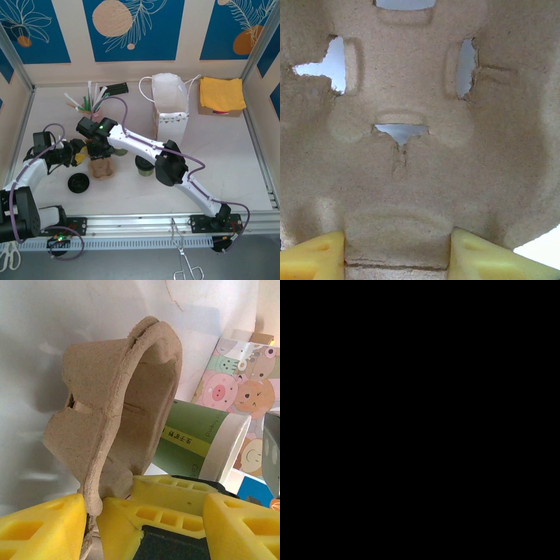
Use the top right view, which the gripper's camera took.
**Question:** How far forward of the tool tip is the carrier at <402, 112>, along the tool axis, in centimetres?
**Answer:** 3.5

